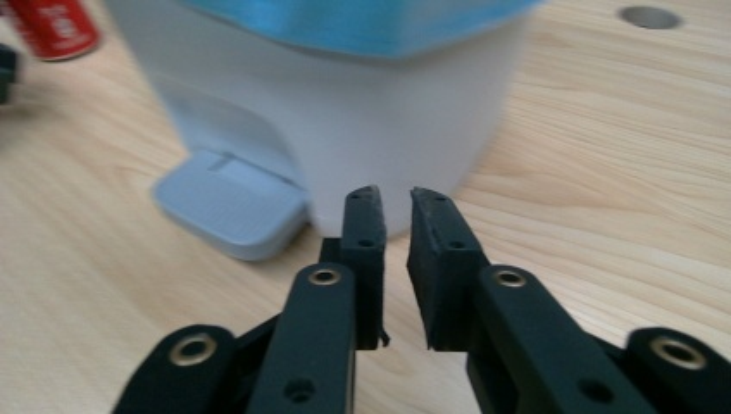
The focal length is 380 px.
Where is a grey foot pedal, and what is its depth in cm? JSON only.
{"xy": [237, 206], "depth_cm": 15.7}
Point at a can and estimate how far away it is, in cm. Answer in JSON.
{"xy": [52, 21], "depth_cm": 29.4}
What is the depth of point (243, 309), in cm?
16.1
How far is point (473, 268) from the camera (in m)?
0.08
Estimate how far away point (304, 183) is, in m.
0.16
